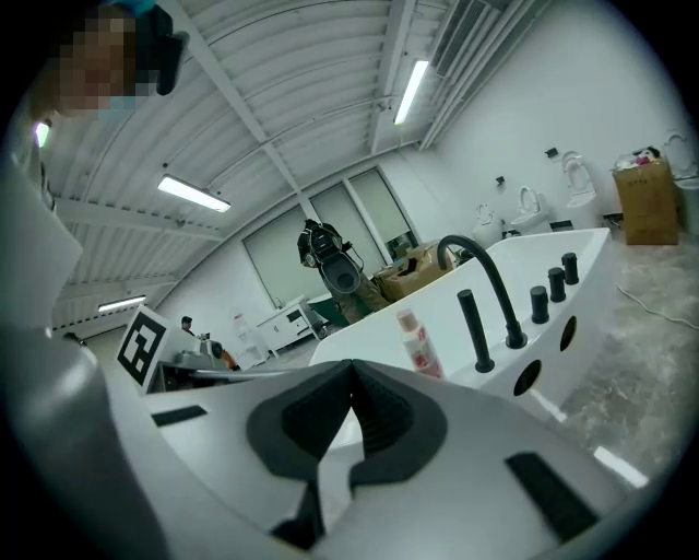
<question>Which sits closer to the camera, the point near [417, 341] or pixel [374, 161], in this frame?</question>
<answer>The point near [417, 341]</answer>
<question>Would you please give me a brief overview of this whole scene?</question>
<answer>This is a wide-angle view from a gripper in a large white room with a ribbed ceiling and strip lights. A white bathtub with black fittings is in front of the gripper, with several toilets and a cardboard box along the wall to the right. A person in dark clothing stands further back near some tall window panels, and another person's blurred face is at the upper left.</answer>
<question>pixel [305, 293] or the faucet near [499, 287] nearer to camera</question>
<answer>The faucet near [499, 287]</answer>
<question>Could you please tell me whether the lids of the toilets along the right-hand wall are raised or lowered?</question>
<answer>They appear raised.</answer>
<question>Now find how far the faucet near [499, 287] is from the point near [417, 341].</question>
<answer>0.22 m</answer>
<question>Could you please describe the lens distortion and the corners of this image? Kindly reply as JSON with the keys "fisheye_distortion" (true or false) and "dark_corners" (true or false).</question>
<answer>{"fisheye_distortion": true, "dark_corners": true}</answer>
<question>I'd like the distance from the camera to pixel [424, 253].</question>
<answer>1.99 m</answer>
